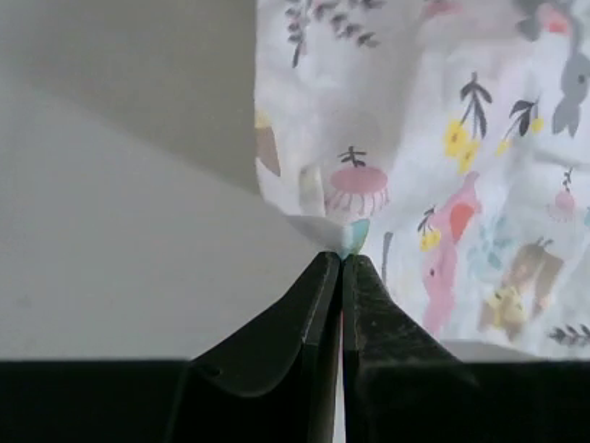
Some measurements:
What is the true 3D distance from point x=103, y=94 to point x=65, y=16 in centimetres? -> ~4.4 centimetres.
Estimate, in the real 3D scene, the distance from point x=32, y=94 to point x=39, y=246. Report lengths in centimetres. -> ~7.6 centimetres.
which of point x=103, y=94 and point x=404, y=248 does the camera see from farther away -> Point x=103, y=94.
Distance of point x=68, y=387 from the lens in centimetres? -> ~3.5 centimetres.
Please report the distance between the lens and point x=39, y=246. Report lengths in centimetres. -> ~29.2 centimetres.
How far into the scene is point x=65, y=16, counting from the camera in centimetres? -> ~30.9 centimetres.
In this image, is point x=32, y=94 over 16 centimetres away from the camera? Yes or no? -> Yes.
Can you tell how far point x=143, y=325 is from the camera in centimetres? -> ~31.7 centimetres.
